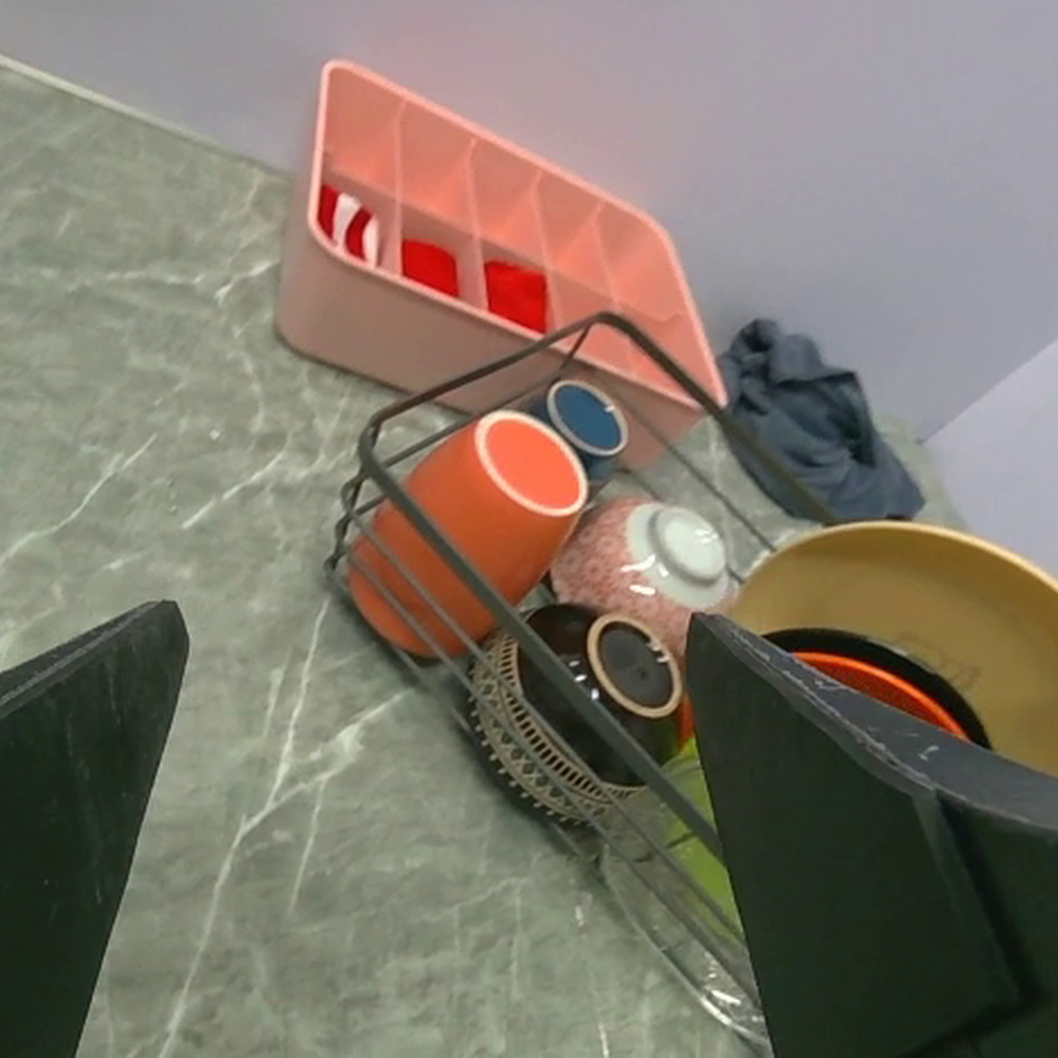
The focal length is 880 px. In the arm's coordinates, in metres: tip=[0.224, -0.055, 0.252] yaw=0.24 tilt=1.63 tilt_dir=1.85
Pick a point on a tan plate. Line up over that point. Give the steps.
Tan plate: pixel (982, 617)
Where the gripper would land: (106, 990)
Error right in the picture ~ 0.333 m
Error up in the picture ~ 0.177 m
Picture right, in the arm's axes = (cos(yaw), sin(yaw)) = (cos(0.24), sin(0.24)) = (0.971, 0.238)
Picture up, in the arm's axes = (-sin(yaw), cos(yaw)) = (-0.238, 0.971)
Move = error right * picture right + error up * picture up = 0.333 * (0.971, 0.238) + 0.177 * (-0.238, 0.971) = (0.281, 0.251) m
Goal = tip + move = (0.224, -0.055) + (0.281, 0.251) = (0.505, 0.196) m
Length of the move = sqrt(0.281**2 + 0.251**2) = 0.377 m
Lined up before moving (within 0.02 m)? 0.377 >= 0.02, so no
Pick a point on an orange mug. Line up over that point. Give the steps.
Orange mug: pixel (503, 485)
Where the gripper would land: (106, 990)
Error right in the picture ~ 0.080 m
Error up in the picture ~ 0.173 m
Picture right, in the arm's axes = (cos(yaw), sin(yaw)) = (cos(0.24), sin(0.24)) = (0.971, 0.238)
Picture up, in the arm's axes = (-sin(yaw), cos(yaw)) = (-0.238, 0.971)
Move = error right * picture right + error up * picture up = 0.080 * (0.971, 0.238) + 0.173 * (-0.238, 0.971) = (0.037, 0.187) m
Goal = tip + move = (0.224, -0.055) + (0.037, 0.187) = (0.261, 0.132) m
Length of the move = sqrt(0.037**2 + 0.187**2) = 0.191 m
Lined up before moving (within 0.02 m)? 0.191 >= 0.02, so no
